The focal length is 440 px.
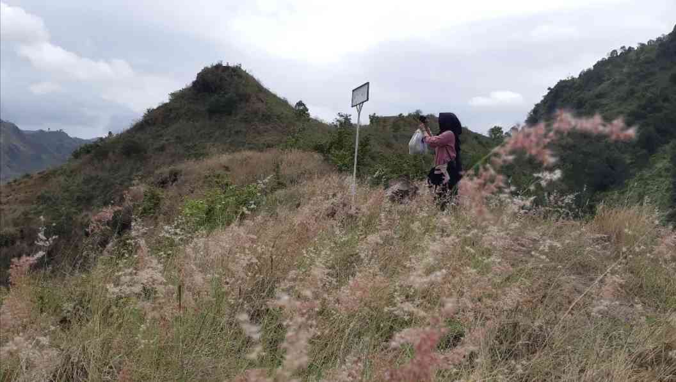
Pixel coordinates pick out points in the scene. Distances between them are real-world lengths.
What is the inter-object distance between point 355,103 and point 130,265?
3066 millimetres

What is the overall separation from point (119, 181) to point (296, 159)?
11.6 m

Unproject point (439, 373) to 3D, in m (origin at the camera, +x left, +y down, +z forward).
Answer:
(-0.41, 0.74, 1.78)

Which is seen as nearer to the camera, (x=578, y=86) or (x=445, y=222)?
(x=445, y=222)

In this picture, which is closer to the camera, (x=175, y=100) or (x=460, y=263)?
(x=460, y=263)

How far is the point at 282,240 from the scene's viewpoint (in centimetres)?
310

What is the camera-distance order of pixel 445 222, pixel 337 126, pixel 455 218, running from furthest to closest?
pixel 337 126, pixel 455 218, pixel 445 222

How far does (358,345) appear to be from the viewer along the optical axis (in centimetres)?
192

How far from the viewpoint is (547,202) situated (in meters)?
3.72

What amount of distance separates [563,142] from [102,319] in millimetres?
2430

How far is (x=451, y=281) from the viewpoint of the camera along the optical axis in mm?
2152

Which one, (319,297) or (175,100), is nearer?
(319,297)

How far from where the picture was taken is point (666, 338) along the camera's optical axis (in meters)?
2.24

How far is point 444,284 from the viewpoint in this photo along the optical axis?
7.14ft

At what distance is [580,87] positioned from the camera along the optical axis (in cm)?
3122

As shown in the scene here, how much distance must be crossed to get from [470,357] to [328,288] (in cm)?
75

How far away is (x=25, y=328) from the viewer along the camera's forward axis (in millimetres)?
2262

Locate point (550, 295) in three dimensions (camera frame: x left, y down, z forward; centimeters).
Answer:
(-130, 64, 270)

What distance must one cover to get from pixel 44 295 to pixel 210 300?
1.48 m

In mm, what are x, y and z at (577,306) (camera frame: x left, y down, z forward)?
(-1346, 649, 2467)

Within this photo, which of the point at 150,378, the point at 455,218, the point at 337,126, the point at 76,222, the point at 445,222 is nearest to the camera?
the point at 150,378

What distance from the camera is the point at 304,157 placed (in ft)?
48.8

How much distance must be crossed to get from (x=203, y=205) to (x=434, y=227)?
4.13 meters
